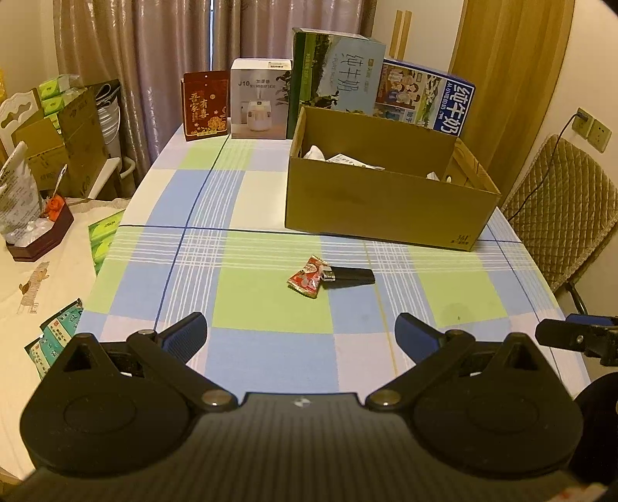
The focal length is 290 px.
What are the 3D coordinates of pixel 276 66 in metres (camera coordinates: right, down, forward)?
(-0.055, -0.391, 0.545)

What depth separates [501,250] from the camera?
47.2cm

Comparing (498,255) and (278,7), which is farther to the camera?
(278,7)

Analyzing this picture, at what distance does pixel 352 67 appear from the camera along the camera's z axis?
0.540 metres

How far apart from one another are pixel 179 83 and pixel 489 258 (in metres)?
1.623

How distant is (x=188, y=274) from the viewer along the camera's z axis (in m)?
0.375

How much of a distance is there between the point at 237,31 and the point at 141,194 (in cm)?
115.9

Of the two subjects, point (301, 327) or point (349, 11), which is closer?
point (301, 327)

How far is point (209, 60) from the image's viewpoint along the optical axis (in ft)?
3.975

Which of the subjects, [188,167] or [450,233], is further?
[188,167]

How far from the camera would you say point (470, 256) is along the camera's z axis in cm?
45.1

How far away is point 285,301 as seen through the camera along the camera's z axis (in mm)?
362

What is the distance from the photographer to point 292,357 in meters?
0.307

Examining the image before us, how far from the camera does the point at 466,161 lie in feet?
1.549

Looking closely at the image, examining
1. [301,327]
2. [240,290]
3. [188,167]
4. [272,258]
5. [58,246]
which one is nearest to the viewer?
[301,327]

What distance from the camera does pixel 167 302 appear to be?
33.7 centimetres

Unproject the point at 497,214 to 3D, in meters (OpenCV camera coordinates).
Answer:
(0.454, -0.068, 0.552)

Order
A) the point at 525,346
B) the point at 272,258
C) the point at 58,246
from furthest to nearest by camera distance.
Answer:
the point at 58,246
the point at 272,258
the point at 525,346

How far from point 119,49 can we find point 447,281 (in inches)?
68.24

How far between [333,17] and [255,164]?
46.48 inches

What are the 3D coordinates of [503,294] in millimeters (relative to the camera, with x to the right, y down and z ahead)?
(340, 84, 394)

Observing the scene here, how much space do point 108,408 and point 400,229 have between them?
0.440 meters

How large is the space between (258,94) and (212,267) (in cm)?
41.2
